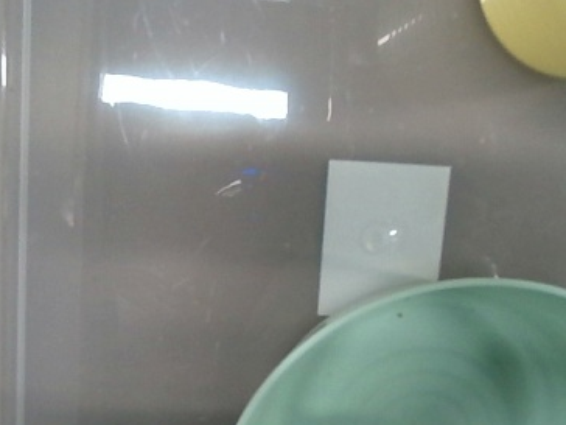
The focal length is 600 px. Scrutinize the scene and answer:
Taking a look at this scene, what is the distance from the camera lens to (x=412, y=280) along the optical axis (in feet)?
0.586

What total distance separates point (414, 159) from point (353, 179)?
1.8 cm

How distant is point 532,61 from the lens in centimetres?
16.0

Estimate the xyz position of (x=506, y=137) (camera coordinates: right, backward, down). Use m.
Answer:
(0.064, -0.176, -0.021)

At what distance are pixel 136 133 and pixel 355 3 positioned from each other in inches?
2.75

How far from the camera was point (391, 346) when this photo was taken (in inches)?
6.97

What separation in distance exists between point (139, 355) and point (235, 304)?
33mm

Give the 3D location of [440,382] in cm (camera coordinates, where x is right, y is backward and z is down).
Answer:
(4.8, -18.1, 5.2)

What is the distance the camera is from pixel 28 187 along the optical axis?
0.561 ft

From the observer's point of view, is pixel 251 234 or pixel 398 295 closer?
pixel 398 295

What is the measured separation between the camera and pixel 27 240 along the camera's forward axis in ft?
0.564

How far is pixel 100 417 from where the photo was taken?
0.179 metres

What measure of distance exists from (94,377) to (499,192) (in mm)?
132

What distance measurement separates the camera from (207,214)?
175mm

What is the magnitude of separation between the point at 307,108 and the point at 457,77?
43 millimetres

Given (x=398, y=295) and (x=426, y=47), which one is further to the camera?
(x=426, y=47)

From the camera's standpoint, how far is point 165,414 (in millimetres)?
180

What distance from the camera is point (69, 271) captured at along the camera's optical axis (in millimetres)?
174

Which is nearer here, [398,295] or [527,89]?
[398,295]

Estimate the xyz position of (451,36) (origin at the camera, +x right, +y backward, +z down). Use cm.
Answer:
(4.6, -17.3, -4.8)

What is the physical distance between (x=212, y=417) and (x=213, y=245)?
5.4 cm
